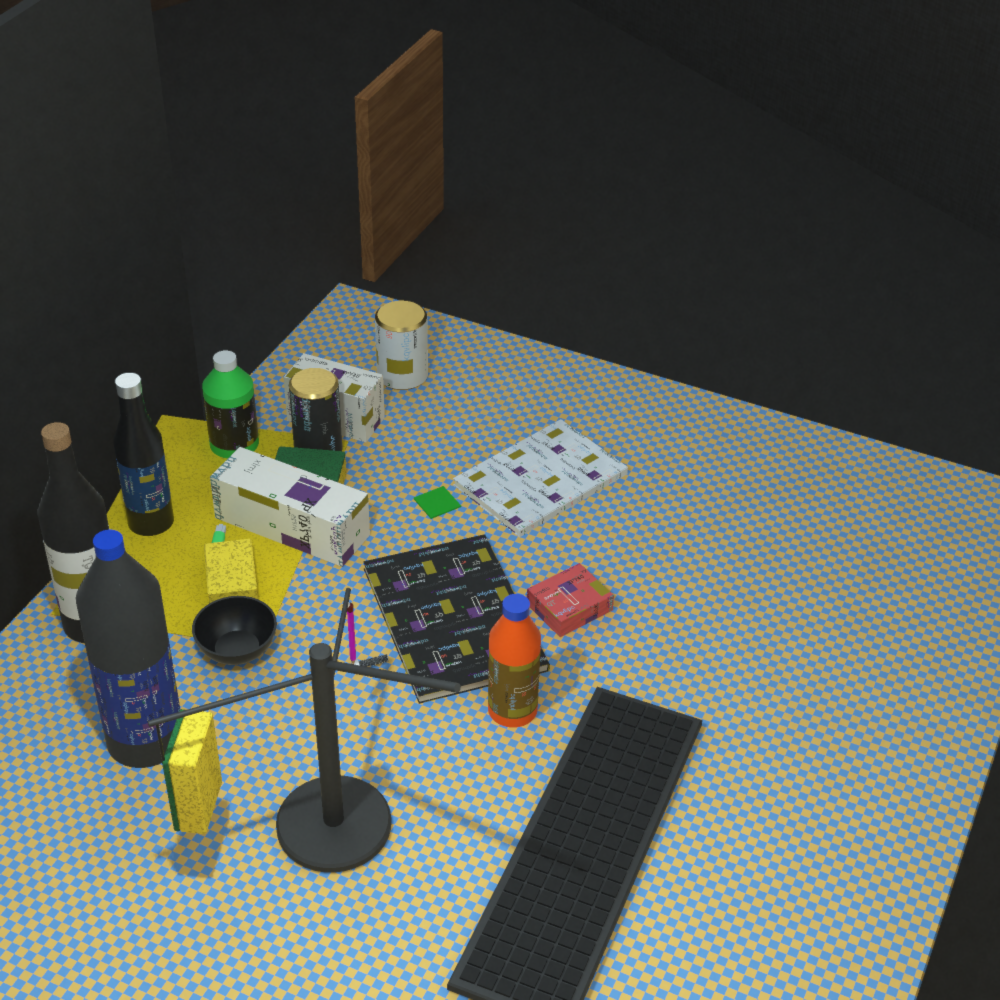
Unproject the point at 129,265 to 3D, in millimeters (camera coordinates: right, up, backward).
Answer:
(-576, 365, -2606)

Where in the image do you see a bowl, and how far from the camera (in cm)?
(234, 629), 204.1 cm

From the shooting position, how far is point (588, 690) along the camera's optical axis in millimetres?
1986

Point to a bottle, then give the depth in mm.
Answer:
[127,652], 1763 mm

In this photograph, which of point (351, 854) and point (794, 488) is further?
point (794, 488)

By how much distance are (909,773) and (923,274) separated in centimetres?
229.8

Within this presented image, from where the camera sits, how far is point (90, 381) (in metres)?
2.603

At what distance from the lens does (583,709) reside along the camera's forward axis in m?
1.964

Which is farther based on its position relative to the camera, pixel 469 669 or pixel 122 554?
pixel 469 669

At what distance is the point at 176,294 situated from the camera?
2.759 m

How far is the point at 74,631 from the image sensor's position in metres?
2.017

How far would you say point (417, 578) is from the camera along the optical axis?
82.81 inches

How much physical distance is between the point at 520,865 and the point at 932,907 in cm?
43.6

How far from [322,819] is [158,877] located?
0.183m

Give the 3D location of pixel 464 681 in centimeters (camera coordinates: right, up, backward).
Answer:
(-4.2, -21.4, -197.5)

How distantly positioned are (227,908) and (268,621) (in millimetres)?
392

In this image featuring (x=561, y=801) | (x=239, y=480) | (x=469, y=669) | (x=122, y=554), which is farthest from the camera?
(x=239, y=480)

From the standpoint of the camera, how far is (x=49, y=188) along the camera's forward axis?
7.749 feet

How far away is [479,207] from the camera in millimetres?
4156
